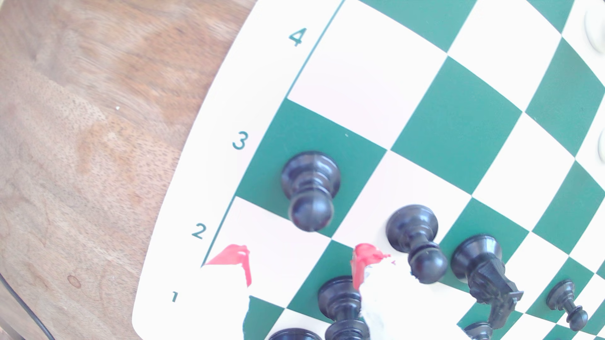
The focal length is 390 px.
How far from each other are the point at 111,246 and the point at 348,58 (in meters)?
0.117

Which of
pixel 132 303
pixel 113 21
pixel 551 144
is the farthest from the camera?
pixel 132 303

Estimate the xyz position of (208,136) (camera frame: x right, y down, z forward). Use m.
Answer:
(-0.035, -0.013, 0.120)

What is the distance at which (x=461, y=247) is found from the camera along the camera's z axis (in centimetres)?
13.8

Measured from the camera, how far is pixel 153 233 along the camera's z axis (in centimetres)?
13.3

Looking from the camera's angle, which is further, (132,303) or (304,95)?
(132,303)

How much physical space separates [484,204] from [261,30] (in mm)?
99

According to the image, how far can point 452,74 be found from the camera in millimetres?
115

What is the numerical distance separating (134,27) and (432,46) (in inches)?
3.81

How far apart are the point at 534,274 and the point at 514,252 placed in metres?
0.023

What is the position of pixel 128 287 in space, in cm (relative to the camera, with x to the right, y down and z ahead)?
(-8.3, 4.8, 14.5)

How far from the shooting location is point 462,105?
0.389 feet

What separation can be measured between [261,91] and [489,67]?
0.246ft

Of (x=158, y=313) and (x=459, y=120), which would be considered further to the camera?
(x=158, y=313)

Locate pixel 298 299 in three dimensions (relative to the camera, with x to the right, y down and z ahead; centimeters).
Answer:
(-0.8, 4.8, 14.7)

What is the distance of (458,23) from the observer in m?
0.108

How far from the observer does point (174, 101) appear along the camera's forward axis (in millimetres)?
116

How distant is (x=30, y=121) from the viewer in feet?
0.375

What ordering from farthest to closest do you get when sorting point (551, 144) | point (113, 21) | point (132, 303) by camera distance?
point (132, 303)
point (551, 144)
point (113, 21)

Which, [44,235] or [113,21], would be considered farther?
[44,235]

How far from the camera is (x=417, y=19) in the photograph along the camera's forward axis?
10.7cm

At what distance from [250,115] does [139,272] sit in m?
0.083

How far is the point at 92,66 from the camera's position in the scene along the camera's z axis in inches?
4.28
